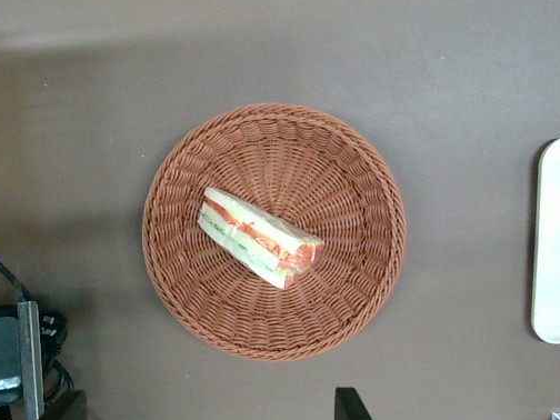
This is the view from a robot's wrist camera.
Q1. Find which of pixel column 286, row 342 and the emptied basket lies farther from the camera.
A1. no emptied basket in view

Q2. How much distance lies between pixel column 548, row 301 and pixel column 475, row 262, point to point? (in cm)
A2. 11.1 centimetres

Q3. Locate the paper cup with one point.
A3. not visible

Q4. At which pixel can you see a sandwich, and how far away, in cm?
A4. column 260, row 237, 42.7 centimetres

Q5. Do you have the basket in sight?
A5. yes

